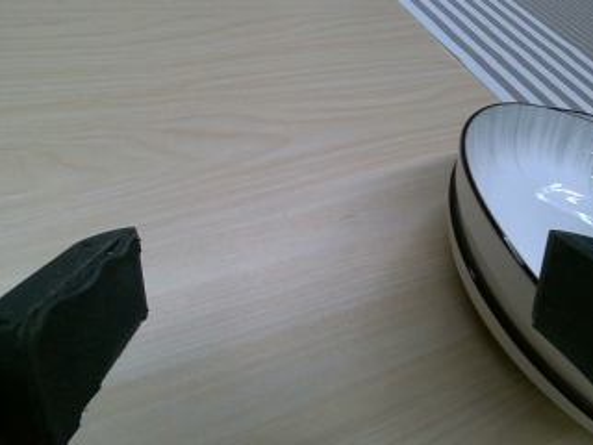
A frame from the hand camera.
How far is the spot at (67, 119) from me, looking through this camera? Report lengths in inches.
around 8.2 inches
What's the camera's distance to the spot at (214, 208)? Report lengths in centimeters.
around 19.1 centimeters
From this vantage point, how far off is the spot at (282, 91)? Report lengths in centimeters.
around 25.4 centimeters
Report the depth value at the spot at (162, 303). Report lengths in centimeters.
around 15.9 centimeters
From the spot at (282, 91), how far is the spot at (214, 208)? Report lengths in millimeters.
around 103 millimeters
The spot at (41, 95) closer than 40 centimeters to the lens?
yep
